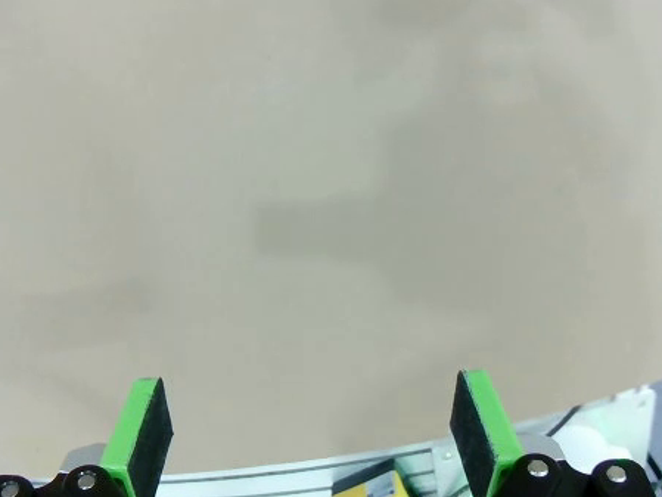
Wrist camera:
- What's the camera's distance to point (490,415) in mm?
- 109 mm
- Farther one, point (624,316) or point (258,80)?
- point (624,316)
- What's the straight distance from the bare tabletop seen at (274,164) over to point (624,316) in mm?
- 236 mm
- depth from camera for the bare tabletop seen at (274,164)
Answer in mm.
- 278 mm
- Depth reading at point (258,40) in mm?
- 256 mm
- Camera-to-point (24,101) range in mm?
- 265 mm
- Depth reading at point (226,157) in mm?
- 276 mm
